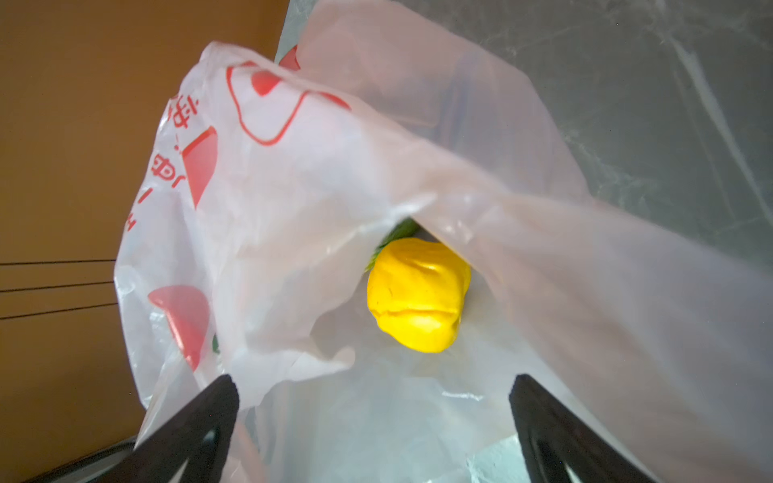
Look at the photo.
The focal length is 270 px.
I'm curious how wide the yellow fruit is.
2.5 inches
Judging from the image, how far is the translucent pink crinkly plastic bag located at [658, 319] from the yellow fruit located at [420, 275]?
5.3 inches
